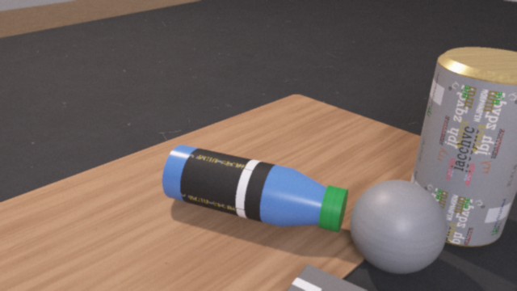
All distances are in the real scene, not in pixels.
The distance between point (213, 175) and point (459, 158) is 15.9 centimeters.
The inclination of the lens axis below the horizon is 28°.
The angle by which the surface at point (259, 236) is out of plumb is 90°.
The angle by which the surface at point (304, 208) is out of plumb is 17°.
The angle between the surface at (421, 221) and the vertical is 40°.
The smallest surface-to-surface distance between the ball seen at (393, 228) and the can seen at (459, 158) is 1.1 centimeters.
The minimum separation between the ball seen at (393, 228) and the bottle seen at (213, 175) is 0.7 centimeters.
